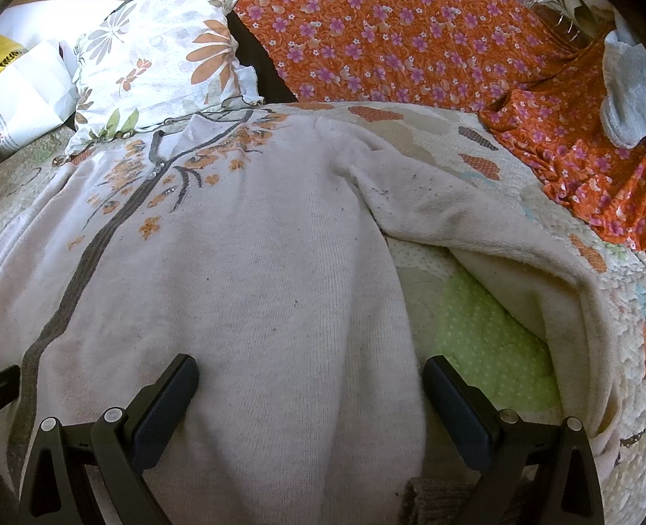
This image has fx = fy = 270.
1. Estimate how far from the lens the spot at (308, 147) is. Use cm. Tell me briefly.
The scene depth at the spot at (308, 147) is 24.5 cm.
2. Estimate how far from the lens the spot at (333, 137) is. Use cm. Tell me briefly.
The scene depth at the spot at (333, 137) is 26.9 cm.
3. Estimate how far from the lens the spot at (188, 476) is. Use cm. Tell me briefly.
The scene depth at the spot at (188, 476) is 6.3 cm.
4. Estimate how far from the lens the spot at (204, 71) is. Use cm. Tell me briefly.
The scene depth at the spot at (204, 71) is 35.2 cm.
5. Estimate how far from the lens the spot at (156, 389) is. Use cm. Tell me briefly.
The scene depth at the spot at (156, 389) is 6.8 cm.
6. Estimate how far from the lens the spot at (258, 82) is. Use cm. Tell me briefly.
The scene depth at the spot at (258, 82) is 44.0 cm.
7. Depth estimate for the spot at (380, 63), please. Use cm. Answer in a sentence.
From where the picture was taken, the spot at (380, 63) is about 42.5 cm away.
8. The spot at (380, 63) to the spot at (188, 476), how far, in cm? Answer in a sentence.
The distance separating the spot at (380, 63) and the spot at (188, 476) is roughly 61.4 cm.
